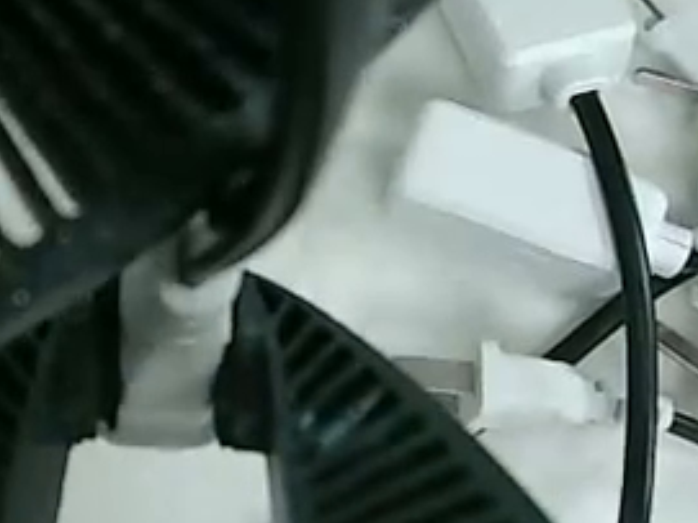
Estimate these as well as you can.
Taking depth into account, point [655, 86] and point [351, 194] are 7.0 cm apart.
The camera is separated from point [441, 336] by 24.7 cm.
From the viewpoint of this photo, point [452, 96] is 26.2 cm away.
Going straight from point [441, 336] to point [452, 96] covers 5.4 cm.
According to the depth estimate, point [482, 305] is 24.9 cm from the camera.
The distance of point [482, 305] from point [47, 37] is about 18.5 cm.
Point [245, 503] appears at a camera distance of 23.5 cm.
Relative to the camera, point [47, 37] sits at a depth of 7.1 cm.
